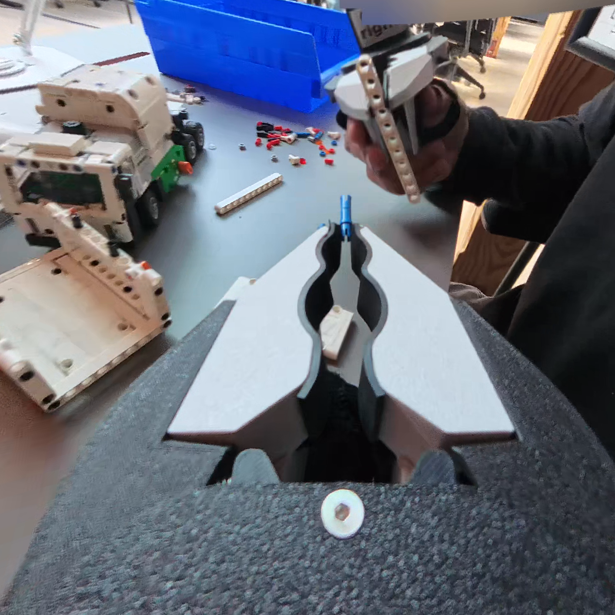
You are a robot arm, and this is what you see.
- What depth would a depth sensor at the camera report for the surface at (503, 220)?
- Approximately 39.6 centimeters.
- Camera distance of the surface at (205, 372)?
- Approximately 8.1 centimeters.
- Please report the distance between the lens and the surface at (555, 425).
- Approximately 6.4 centimeters.
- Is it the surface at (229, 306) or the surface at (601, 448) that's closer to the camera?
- The surface at (601, 448).
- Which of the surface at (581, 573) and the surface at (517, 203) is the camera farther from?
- The surface at (517, 203).
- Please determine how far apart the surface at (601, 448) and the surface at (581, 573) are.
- Approximately 2.5 centimeters.
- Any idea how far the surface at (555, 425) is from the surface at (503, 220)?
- Approximately 40.7 centimeters.
